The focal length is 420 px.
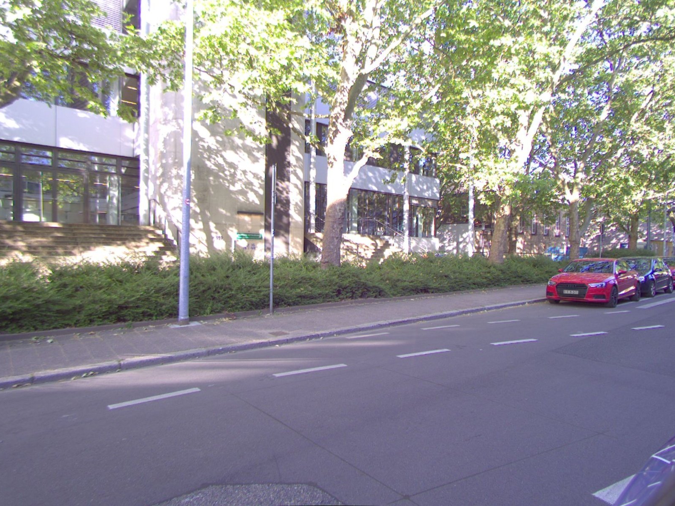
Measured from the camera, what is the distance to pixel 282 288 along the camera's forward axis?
9836 millimetres

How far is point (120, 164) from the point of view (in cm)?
2123

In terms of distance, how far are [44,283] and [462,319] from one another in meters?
8.39

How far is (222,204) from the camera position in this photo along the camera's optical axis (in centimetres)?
1715

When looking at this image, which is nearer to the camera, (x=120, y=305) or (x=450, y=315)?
(x=120, y=305)

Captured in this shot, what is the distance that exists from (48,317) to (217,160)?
1119cm

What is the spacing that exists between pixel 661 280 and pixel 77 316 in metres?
18.4

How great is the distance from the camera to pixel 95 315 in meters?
7.20

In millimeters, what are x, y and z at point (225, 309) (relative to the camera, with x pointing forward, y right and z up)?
(8782, -2364, -1143)

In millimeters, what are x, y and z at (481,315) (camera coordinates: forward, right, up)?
(10402, 3552, -1487)

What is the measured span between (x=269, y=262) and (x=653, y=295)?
13586 millimetres

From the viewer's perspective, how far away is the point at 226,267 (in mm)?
9053

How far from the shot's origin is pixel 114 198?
19727 millimetres

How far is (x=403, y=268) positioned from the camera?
531 inches

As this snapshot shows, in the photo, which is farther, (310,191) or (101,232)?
(310,191)

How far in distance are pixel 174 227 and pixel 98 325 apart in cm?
961

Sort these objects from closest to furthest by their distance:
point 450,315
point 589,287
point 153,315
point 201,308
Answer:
point 153,315, point 201,308, point 450,315, point 589,287

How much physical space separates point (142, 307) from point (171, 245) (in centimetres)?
919

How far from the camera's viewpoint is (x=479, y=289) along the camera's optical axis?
15096 mm

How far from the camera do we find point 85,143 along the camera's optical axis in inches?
710

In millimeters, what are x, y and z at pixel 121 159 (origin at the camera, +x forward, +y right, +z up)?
(19280, -10085, 4213)

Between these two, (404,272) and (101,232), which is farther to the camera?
(101,232)

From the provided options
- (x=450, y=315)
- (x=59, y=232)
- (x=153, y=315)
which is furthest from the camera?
(x=59, y=232)
